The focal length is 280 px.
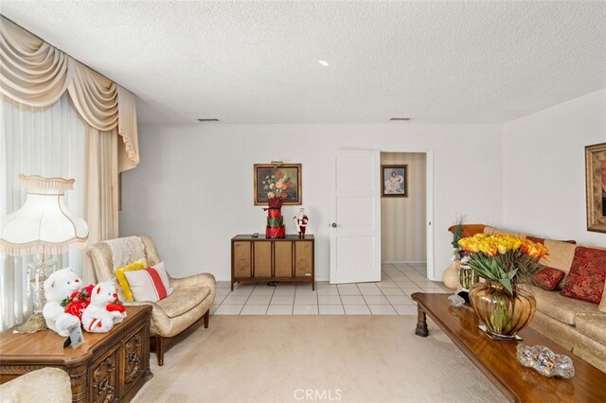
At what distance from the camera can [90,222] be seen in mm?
2799

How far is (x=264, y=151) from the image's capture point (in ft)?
15.3

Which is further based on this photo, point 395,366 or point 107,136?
point 107,136

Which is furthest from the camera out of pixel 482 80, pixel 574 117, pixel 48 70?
pixel 574 117

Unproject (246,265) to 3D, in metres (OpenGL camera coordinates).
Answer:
(-0.83, -0.95, -4.19)

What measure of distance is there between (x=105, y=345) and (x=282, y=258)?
2.64m

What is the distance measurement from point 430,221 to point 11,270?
498 cm

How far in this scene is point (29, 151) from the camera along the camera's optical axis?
84.7 inches

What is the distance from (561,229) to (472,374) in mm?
2652

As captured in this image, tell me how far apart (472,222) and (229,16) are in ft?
15.2

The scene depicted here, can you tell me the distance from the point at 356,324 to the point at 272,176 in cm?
257

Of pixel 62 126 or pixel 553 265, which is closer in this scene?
pixel 62 126

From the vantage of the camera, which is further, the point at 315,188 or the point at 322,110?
the point at 315,188

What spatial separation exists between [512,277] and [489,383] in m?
0.91

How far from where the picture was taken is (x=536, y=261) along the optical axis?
1.87 m

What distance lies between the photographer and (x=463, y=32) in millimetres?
2000

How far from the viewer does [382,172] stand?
5.91 meters

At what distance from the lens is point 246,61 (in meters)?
2.45

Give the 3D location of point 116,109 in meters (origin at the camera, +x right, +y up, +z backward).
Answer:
(-2.01, 1.00, -3.06)

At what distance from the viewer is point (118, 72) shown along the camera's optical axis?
8.79 feet

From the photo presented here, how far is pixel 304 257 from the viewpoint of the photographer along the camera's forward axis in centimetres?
419

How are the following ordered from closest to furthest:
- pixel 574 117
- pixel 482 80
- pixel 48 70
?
pixel 48 70
pixel 482 80
pixel 574 117

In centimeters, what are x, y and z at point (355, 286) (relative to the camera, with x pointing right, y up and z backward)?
(82, -132, -441)
